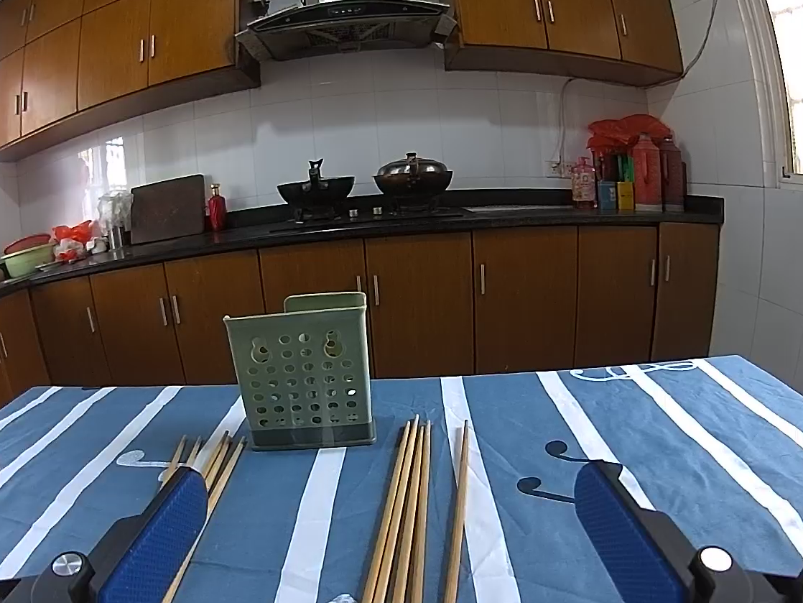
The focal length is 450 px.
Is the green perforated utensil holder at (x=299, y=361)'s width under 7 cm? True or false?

false

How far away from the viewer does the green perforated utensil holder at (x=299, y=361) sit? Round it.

About 41 cm from the camera.

